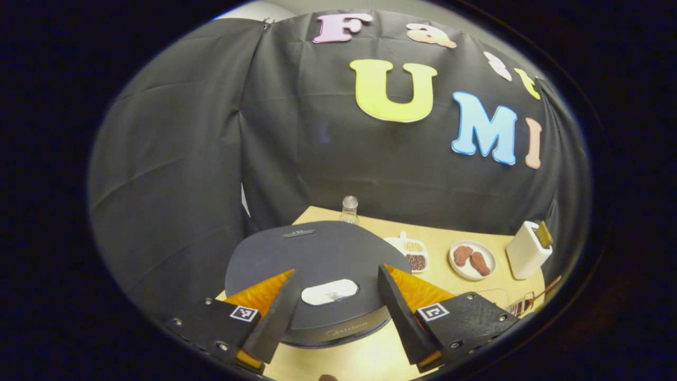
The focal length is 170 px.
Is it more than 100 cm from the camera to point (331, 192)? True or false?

false

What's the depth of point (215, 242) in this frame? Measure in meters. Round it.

It's 0.59 m away.

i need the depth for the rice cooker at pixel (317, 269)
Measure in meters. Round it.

Somewhere near 0.17 m.

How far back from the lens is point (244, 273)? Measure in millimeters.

151 mm from the camera.

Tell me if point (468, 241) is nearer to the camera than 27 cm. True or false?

false

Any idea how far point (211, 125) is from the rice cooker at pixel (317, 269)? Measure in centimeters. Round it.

About 76 cm.

